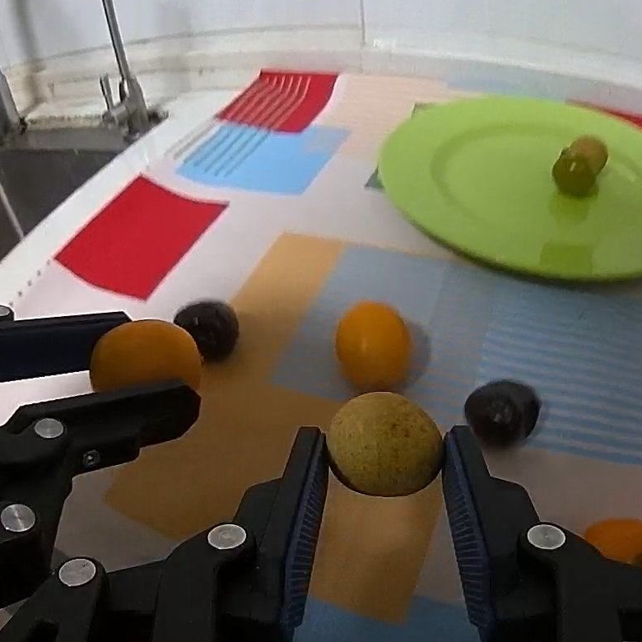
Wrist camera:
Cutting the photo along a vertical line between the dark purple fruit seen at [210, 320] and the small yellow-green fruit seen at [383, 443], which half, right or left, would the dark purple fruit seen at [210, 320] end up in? left
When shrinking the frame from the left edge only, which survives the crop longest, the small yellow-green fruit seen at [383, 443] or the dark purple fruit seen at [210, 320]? the small yellow-green fruit
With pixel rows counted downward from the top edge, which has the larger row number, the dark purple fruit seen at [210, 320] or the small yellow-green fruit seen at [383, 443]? the small yellow-green fruit
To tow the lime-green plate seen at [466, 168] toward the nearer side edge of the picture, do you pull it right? yes
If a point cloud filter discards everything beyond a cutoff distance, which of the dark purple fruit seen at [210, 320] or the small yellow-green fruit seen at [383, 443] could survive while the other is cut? the small yellow-green fruit
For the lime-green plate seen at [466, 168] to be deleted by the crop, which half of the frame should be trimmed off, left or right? right
